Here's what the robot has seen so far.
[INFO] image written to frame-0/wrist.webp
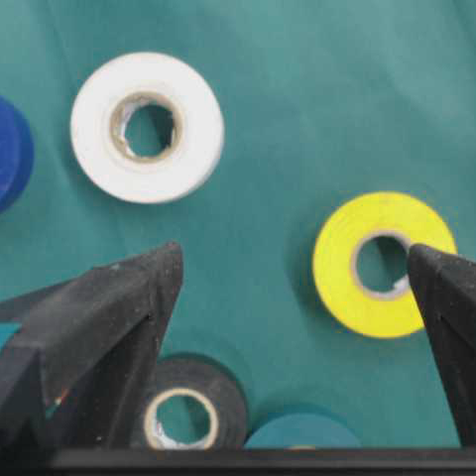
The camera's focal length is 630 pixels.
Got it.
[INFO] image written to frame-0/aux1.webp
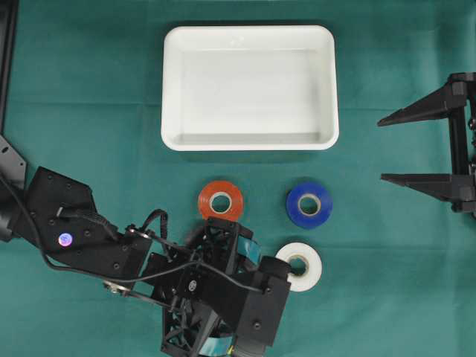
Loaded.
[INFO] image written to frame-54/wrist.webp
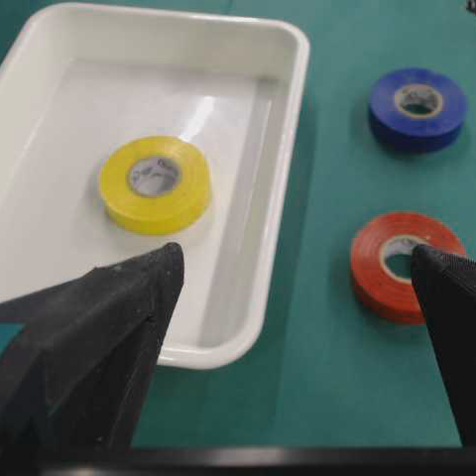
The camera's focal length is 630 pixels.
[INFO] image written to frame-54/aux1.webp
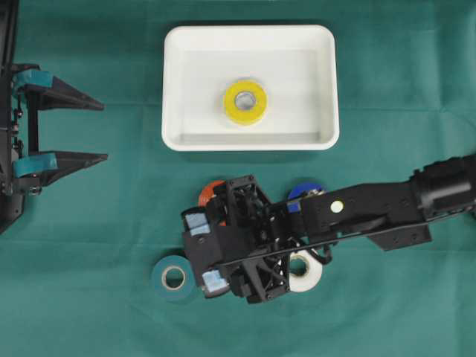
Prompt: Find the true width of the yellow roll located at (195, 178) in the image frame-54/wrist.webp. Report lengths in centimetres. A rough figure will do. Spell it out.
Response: Seven centimetres.

